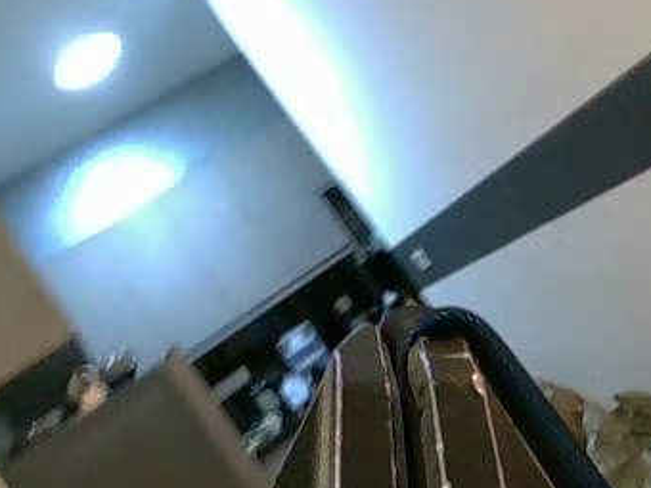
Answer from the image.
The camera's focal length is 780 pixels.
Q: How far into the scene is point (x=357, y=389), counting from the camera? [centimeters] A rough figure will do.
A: 8cm.
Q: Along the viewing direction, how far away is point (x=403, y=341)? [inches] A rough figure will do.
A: 4in.
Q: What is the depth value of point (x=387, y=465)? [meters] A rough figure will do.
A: 0.07m.
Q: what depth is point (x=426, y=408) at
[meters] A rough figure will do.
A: 0.08m.
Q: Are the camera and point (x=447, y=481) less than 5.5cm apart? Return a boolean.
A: False
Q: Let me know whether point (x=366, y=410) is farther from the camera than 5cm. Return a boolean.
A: True
